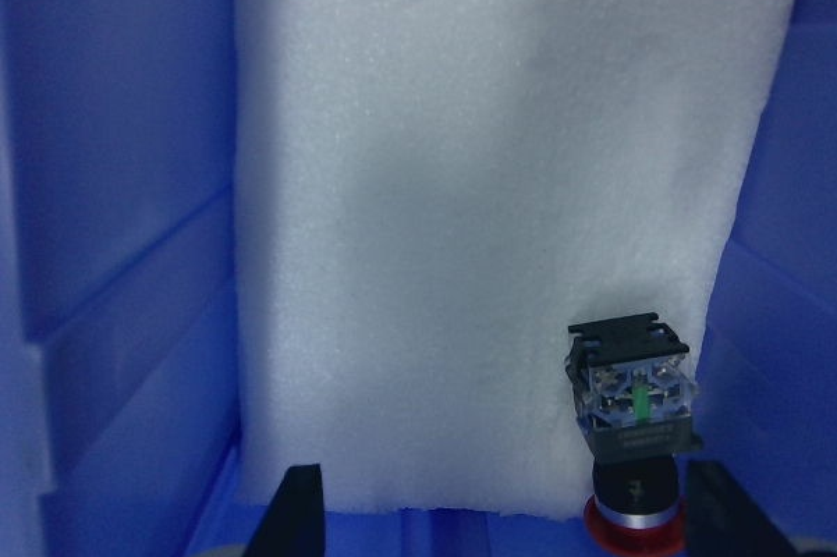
Operator: Relative to where the hand is now, is the blue bin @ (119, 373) left or right?
Robot: left
Operator: Please report the distance between the lens and the blue bin. Report lengths in centimetres. Just the number.
Robot: 16.0
Operator: In the wrist cam view, is the blue bin up or down from where the gripper points, and by how much (centimetres)? Just the number. Positive means down.
Robot: -2.7
